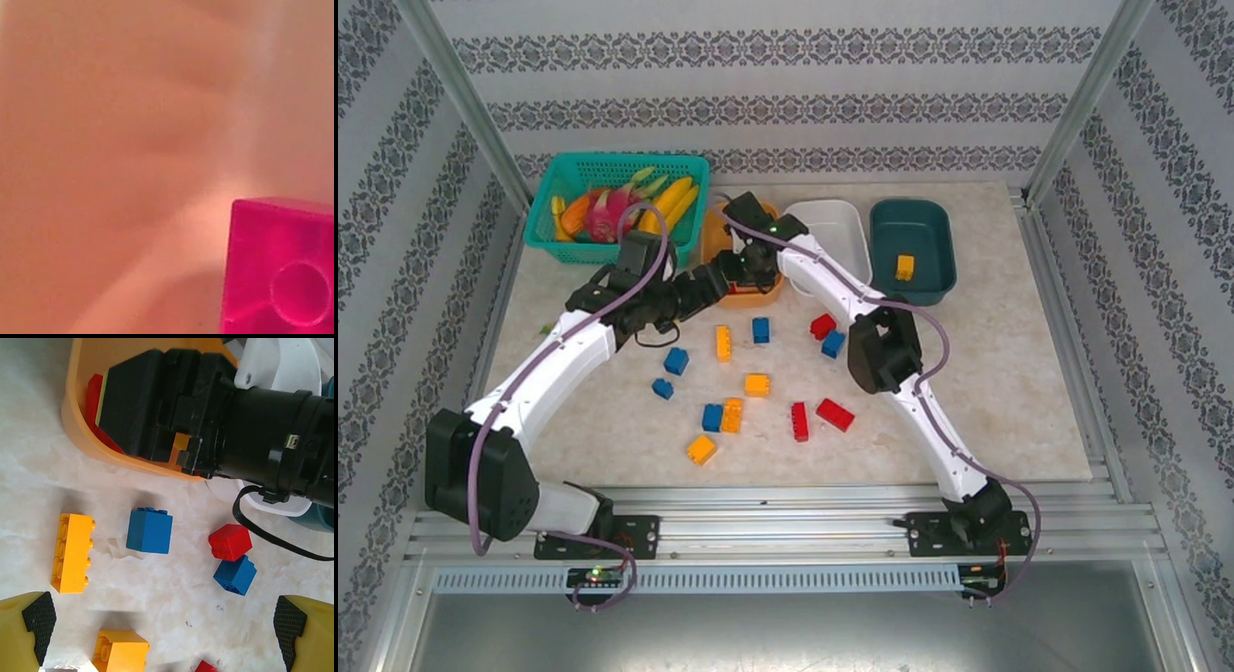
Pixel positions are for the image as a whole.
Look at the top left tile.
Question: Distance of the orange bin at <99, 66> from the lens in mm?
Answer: 110 millimetres.

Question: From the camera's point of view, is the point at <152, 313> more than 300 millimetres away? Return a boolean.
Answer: False

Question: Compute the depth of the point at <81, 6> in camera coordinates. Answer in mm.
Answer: 103 millimetres.

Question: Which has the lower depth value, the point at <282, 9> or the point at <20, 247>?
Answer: The point at <20, 247>.

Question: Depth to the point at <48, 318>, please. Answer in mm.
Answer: 112 millimetres.

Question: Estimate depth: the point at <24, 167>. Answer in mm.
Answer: 102 millimetres.

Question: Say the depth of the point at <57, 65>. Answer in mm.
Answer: 102 millimetres.

